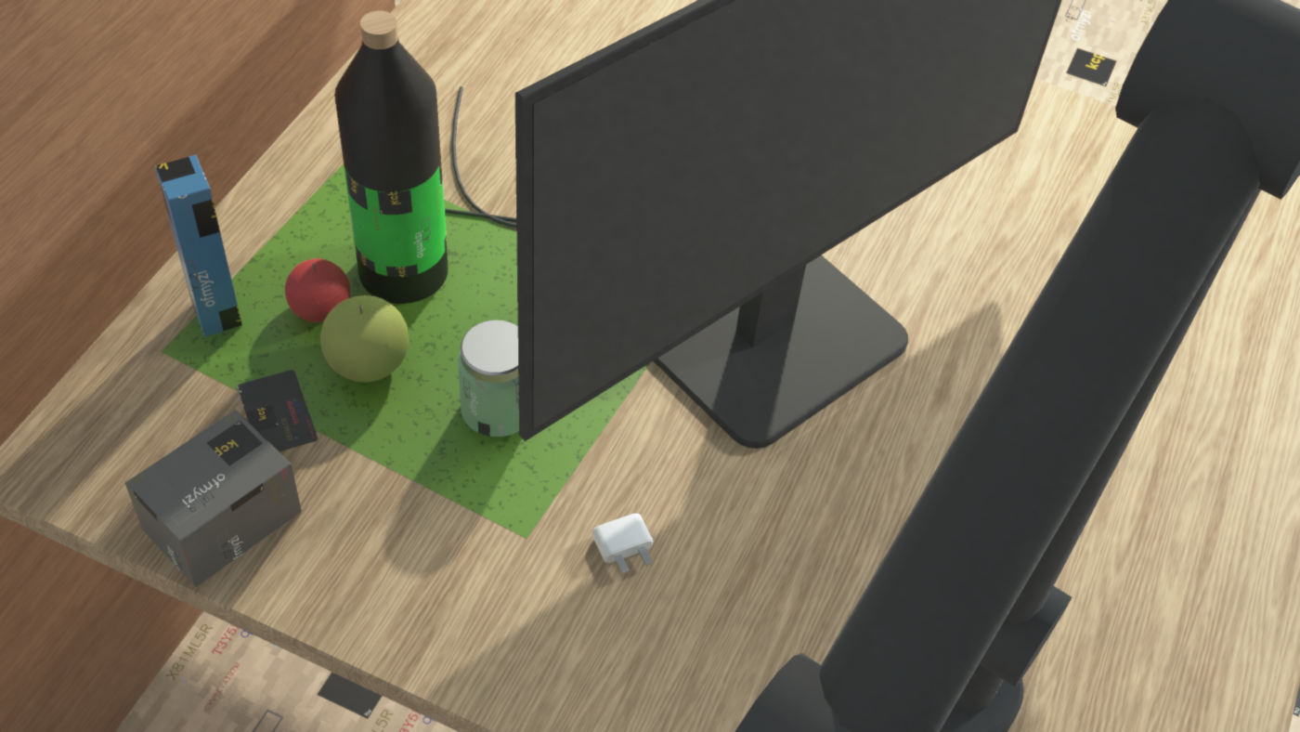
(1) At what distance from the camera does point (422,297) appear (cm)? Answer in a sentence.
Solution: From the viewpoint of this photo, point (422,297) is 151 cm away.
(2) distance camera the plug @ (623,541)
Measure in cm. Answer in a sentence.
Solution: The plug @ (623,541) sits 134 cm from the camera.
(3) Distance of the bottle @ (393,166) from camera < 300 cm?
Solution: Yes.
